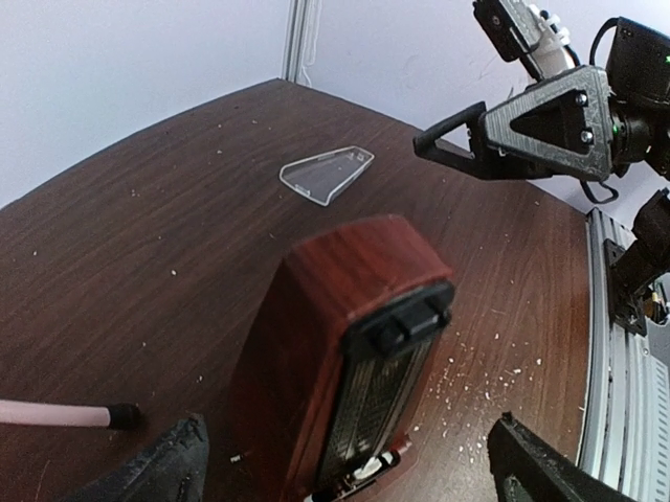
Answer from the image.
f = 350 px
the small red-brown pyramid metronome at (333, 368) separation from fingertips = 3.2 cm
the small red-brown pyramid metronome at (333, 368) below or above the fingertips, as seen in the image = above
